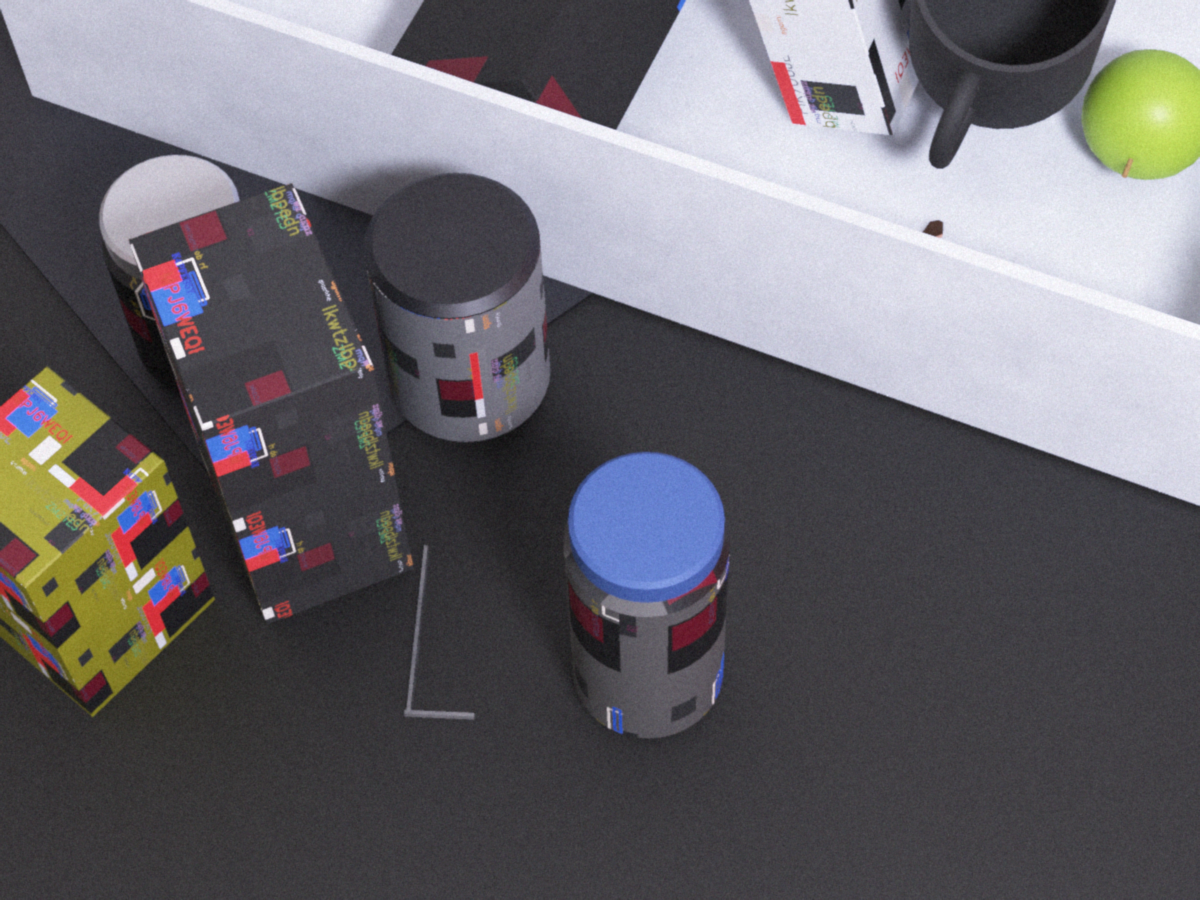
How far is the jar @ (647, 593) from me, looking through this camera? 87.4 cm.
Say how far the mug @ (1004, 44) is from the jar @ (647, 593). 37.6 cm.
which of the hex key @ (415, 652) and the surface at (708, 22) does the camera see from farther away The surface at (708, 22).
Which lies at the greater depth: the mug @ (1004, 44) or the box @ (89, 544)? The mug.
